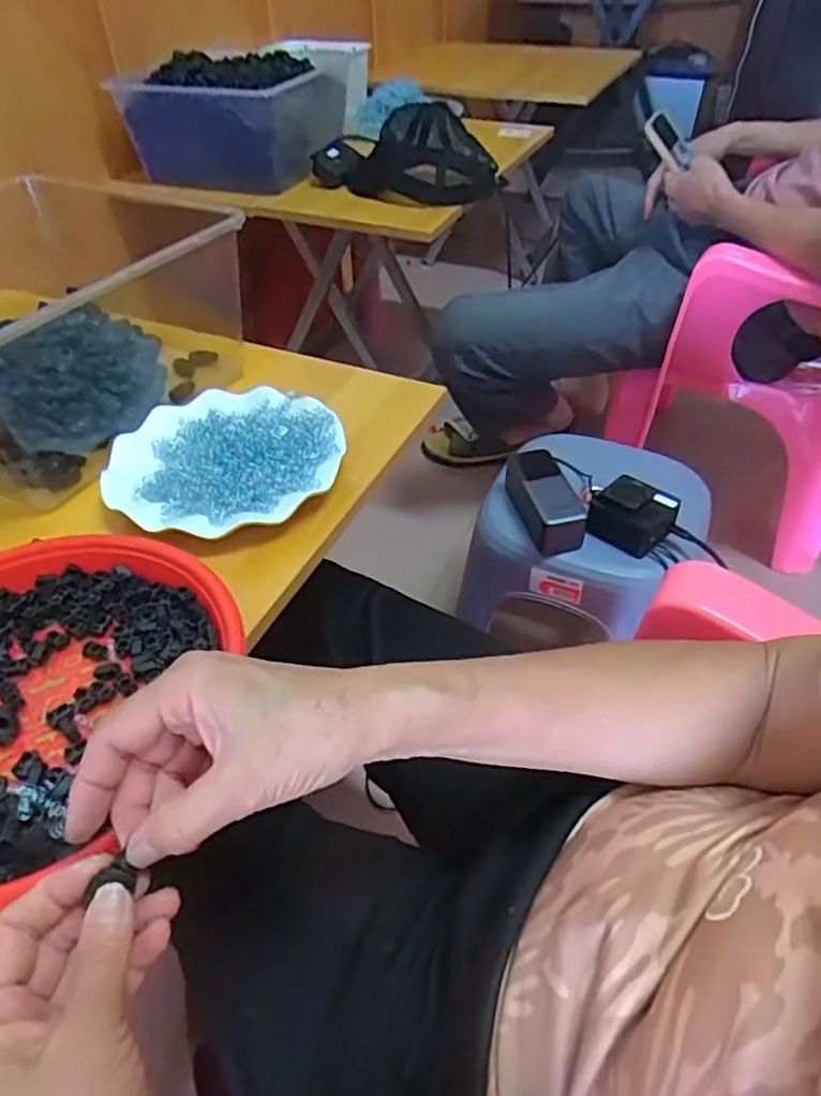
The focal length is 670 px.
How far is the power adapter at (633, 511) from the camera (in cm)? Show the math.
Endpoints: (592, 493), (671, 533)
True size ~ 9.9 cm
Apparent size = sqrt((671 - 592)**2 + (533 - 493)**2) = 89 px
Depth = focal length * true size / apparent size = 670 * 9.9 / 89 = 74.5 cm
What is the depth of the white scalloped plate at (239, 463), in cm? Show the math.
Endpoints: (99, 491), (345, 434)
True size ~ 20.2 cm
Apparent size = sqrt((345 - 99)**2 + (491 - 434)**2) = 253 px
Depth = focal length * true size / apparent size = 670 * 20.2 / 253 = 53.5 cm
